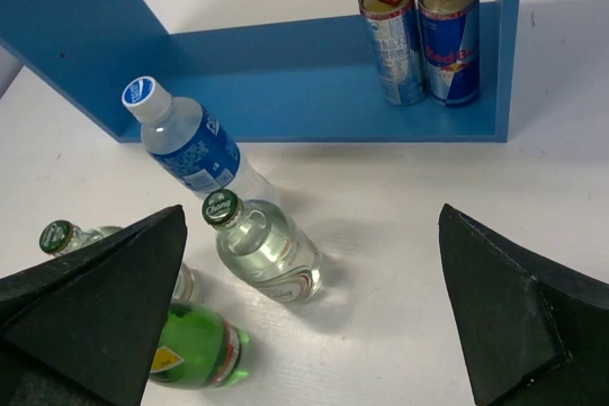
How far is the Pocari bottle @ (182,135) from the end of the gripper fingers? 23.6 cm
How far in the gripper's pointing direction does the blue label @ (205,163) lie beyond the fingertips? 15.9 cm
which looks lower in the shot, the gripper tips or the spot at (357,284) the spot at (357,284)
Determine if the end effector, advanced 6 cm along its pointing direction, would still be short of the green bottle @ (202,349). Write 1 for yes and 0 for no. 0
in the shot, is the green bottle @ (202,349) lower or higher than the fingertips lower
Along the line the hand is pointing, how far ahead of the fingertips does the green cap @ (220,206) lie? 9.1 cm
